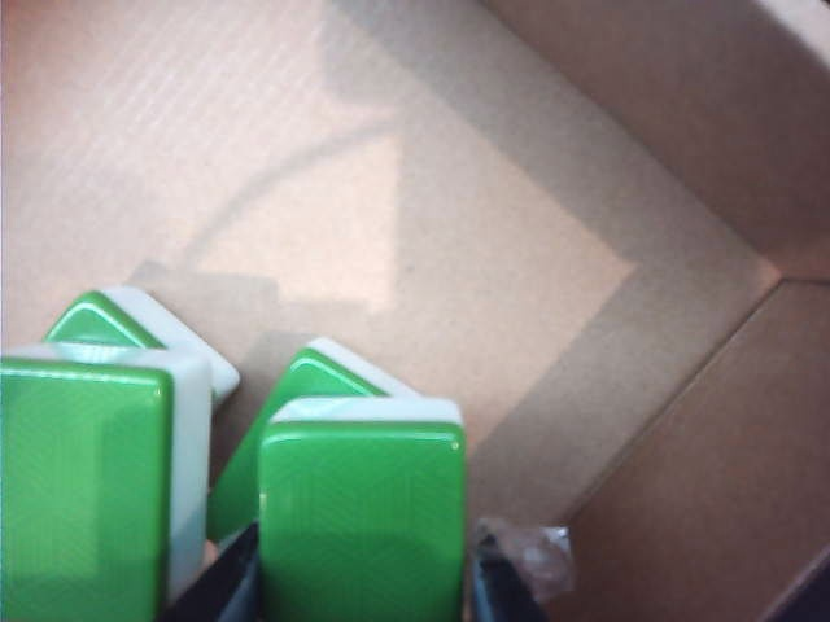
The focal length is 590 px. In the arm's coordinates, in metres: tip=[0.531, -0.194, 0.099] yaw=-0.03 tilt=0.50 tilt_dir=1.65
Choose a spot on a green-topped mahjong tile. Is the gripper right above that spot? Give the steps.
Green-topped mahjong tile: pixel (365, 507)
Spot straight below the gripper: (368, 548)
Gap right in the image: about 0.001 m
Gap up in the image: about 0.009 m
Image right, in the arm's axes = (cos(yaw), sin(yaw)) = (cos(-0.03), sin(-0.03)) = (1.000, -0.030)
Image up, in the arm's axes = (-sin(yaw), cos(yaw)) = (0.030, 1.000)
Move = gap right * image right + gap up * image up = 0.001 * (1.000, -0.030) + 0.009 * (0.030, 1.000) = (0.001, 0.009) m
Goal = tip + move = (0.531, -0.194) + (0.001, 0.009) = (0.532, -0.185) m
Distance to move = sqrt(0.001^2 + 0.009^2) = 0.009 m
Lined up (within 0.02 m)? 0.009 < 0.02, so yes
